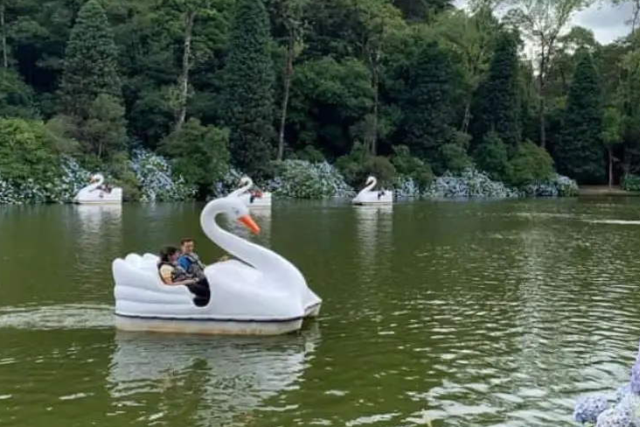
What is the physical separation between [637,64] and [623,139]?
5795 mm

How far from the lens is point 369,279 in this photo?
14.9 metres

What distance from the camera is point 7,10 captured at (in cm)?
4800

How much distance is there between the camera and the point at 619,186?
5825cm

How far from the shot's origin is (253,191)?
33645 millimetres

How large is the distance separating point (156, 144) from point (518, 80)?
26212 mm

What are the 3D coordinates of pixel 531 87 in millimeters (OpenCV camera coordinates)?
(16576, -9850, 61524)

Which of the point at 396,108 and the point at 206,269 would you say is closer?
the point at 206,269

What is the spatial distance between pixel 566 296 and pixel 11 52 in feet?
140

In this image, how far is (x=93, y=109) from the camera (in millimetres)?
41103

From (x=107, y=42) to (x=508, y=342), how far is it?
120 feet

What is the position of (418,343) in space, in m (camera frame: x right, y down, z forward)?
(1.23, 1.61, 9.99)

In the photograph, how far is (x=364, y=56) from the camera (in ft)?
174

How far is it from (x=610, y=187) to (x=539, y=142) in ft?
20.5

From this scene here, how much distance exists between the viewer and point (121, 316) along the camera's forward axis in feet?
34.9

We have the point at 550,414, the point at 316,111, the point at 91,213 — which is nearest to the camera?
the point at 550,414

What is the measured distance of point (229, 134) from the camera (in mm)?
44041

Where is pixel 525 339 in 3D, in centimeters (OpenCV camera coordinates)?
(263, 162, 1020)

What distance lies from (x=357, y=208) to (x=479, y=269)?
62.1 feet

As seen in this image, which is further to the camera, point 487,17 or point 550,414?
point 487,17

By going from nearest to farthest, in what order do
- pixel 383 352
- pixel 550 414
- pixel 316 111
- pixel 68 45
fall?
pixel 550 414
pixel 383 352
pixel 68 45
pixel 316 111

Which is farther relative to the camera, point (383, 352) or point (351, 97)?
point (351, 97)

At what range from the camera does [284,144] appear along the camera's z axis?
4960 centimetres
